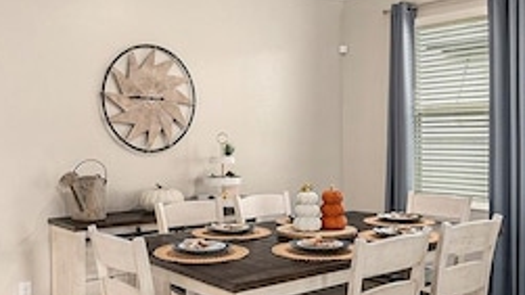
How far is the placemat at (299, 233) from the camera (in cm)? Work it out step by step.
Opposite edges: (276, 231), (358, 231)
Physical size ≈ 40.5 cm
Apparent size = 358 - 276 = 82 px
Focal length ≈ 650 px
Depth = focal length · physical size / apparent size = 650 · 40.5 / 82 = 321.0 cm
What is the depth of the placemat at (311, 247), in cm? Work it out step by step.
Opposite edges: (271, 248), (352, 249)
Physical size ≈ 34.1 cm
Apparent size = √((352 - 271)² + (249 - 248)²) = 81 px
Depth = focal length · physical size / apparent size = 650 · 34.1 / 81 = 273.6 cm
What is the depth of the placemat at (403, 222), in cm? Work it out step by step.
Opposite edges: (363, 222), (434, 222)
Physical size ≈ 38.2 cm
Apparent size = 434 - 363 = 71 px
Depth = focal length · physical size / apparent size = 650 · 38.2 / 71 = 349.7 cm
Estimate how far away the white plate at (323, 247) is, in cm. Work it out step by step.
Opposite edges: (293, 246), (347, 246)
Physical size ≈ 23.9 cm
Apparent size = 347 - 293 = 54 px
Depth = focal length · physical size / apparent size = 650 · 23.9 / 54 = 287.7 cm
